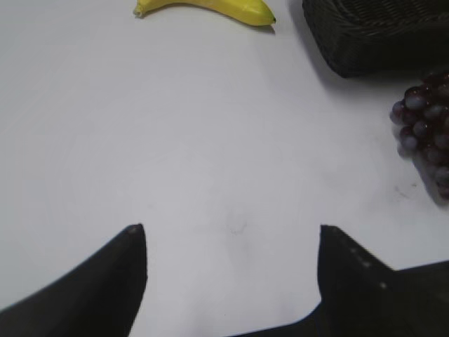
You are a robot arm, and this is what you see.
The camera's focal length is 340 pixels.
Prompt: Camera view: the basket located at (372, 42) left or right of the gripper?
A: right B: left
Response: A

Prompt: For this image, determine the depth of the basket located at (372, 42).
A: 14.1 in B: 9.8 in
Response: A

